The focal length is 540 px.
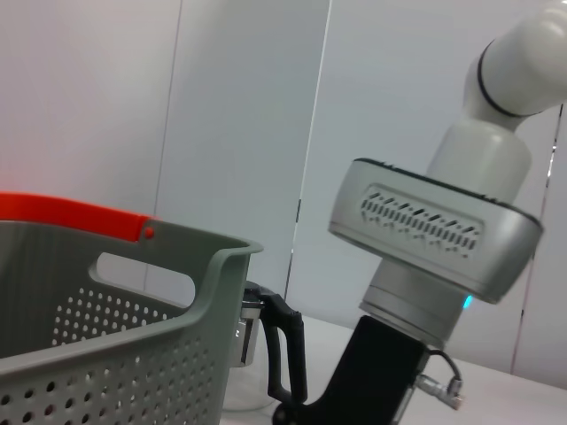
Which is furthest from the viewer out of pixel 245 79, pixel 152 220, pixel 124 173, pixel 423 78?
pixel 423 78

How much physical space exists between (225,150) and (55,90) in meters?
0.287

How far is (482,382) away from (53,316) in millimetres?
578

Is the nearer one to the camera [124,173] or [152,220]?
[152,220]

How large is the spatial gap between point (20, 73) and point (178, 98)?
0.210 m

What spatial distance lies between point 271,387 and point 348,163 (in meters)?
0.506

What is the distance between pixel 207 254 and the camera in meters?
0.408

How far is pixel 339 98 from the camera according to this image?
0.962 metres

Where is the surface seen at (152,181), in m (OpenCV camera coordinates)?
(-0.147, -0.042, 0.636)

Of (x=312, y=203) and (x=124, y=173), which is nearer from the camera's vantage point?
(x=124, y=173)

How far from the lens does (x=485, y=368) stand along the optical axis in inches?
32.53

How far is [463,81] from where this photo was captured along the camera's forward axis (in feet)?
2.882

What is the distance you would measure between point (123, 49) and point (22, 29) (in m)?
0.117

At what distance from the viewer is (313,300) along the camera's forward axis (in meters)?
0.979

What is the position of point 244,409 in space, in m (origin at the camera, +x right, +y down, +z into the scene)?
(-0.034, 0.198, 0.556)

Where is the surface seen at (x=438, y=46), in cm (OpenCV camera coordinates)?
(26.5, -28.0, 89.4)

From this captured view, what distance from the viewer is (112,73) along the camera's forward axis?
21.93 inches

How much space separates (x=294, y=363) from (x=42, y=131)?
0.323m

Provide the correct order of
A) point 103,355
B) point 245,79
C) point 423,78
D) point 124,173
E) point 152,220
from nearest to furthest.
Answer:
1. point 103,355
2. point 152,220
3. point 124,173
4. point 245,79
5. point 423,78

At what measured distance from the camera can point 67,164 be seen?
528mm

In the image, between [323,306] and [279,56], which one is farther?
[323,306]

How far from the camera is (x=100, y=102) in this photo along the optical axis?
551mm

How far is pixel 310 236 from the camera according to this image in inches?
38.69
